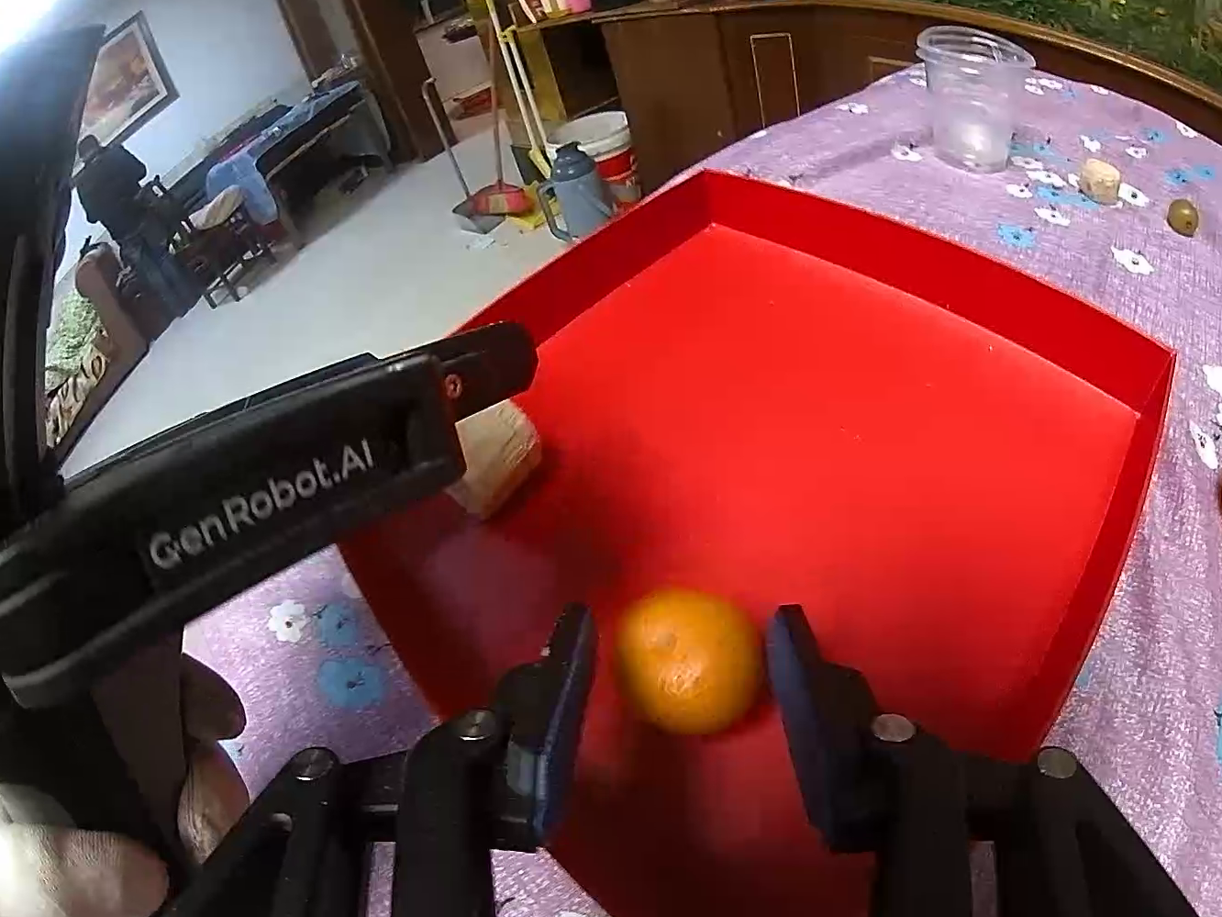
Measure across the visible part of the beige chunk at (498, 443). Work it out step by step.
Physical span ≈ 3.7 cm
Opposite edges: (450, 496), (526, 415)
Span in the image = √((526 - 450)² + (496 - 415)²) = 111 px
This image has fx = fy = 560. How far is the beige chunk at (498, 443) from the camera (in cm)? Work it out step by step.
Distance = focal length × physical span / span in the image = 560 × 3.7 / 111 = 18.7 cm
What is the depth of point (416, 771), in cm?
6.5
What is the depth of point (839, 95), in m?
1.16
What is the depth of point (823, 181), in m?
0.29
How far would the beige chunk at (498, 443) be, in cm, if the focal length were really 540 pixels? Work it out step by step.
Distance = focal length × physical span / span in the image = 540 × 3.7 / 111 = 18.0 cm
